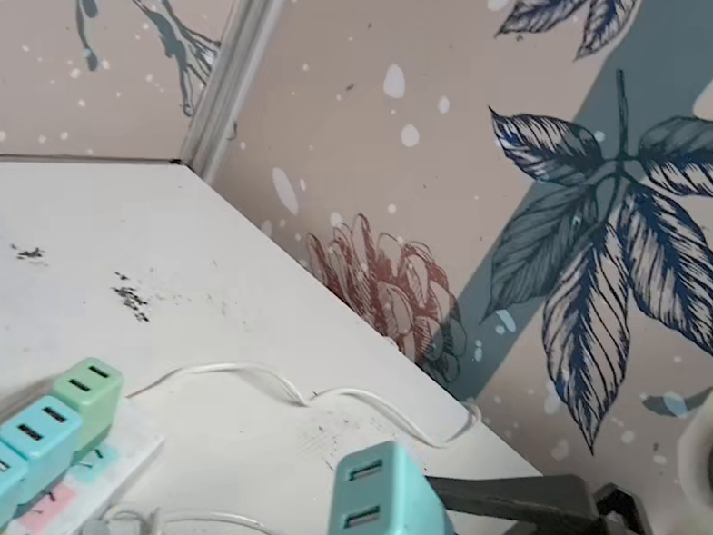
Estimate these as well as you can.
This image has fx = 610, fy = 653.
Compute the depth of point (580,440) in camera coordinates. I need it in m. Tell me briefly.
About 0.713 m.

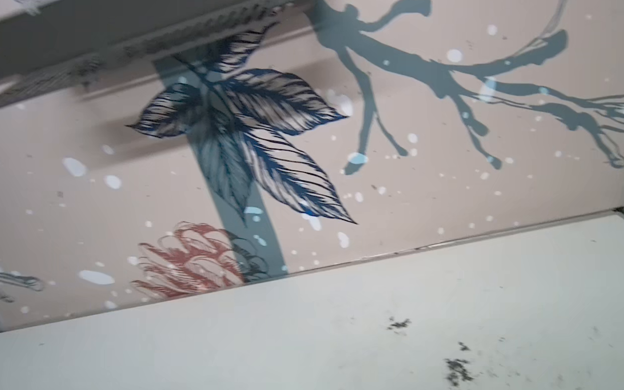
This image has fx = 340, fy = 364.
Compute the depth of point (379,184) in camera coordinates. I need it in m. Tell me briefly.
About 0.532 m.

